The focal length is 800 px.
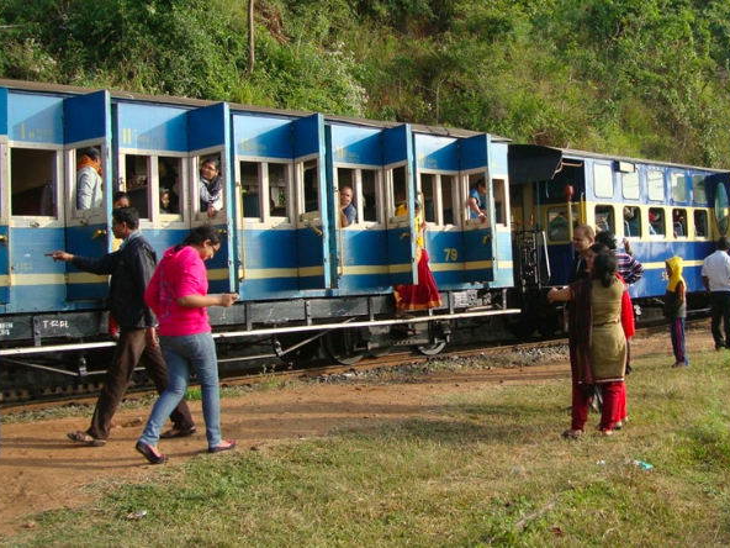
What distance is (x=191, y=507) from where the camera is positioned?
5.06 m

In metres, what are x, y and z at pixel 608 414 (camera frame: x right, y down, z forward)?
(2.04, 1.17, 6.63)

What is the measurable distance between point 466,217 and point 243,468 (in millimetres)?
7177

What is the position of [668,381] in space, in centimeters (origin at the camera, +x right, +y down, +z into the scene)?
(343, 122, 890)

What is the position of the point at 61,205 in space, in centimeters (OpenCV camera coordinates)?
(-327, -74, 881)

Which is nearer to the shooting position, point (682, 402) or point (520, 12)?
point (682, 402)

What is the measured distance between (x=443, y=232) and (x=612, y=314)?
5.60 m

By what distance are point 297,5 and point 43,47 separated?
28.3 feet

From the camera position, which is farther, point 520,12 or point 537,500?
point 520,12

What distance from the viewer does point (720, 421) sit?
21.0ft

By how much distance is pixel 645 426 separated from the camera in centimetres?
697

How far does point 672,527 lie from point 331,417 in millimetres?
3760

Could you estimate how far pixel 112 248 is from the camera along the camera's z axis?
866 cm

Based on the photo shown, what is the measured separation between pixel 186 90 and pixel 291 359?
8.85m

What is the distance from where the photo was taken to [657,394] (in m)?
8.30

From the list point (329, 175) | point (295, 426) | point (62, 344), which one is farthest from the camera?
point (329, 175)

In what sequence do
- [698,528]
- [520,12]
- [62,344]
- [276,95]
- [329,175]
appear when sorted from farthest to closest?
[520,12] > [276,95] > [329,175] > [62,344] > [698,528]

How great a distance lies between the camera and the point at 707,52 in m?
32.8

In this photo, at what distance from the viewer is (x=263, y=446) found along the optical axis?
21.4 ft

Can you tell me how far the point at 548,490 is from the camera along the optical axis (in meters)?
5.14

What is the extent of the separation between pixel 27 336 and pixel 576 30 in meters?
26.6

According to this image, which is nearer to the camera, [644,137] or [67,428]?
[67,428]

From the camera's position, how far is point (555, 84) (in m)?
27.5
